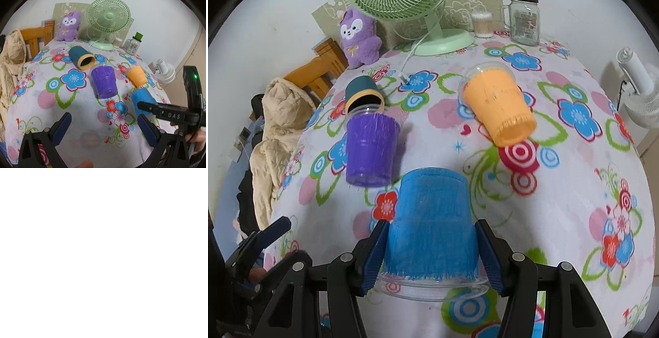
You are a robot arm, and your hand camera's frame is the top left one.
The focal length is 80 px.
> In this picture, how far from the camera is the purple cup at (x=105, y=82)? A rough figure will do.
About 19 centimetres.
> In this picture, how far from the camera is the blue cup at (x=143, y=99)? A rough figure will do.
About 17 centimetres.
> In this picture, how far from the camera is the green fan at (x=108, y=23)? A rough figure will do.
About 28 centimetres.
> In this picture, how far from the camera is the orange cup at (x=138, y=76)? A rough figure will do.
About 27 centimetres.
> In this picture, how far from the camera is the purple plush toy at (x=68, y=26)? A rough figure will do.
About 32 centimetres.
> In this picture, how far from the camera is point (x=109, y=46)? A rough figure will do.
About 46 centimetres.
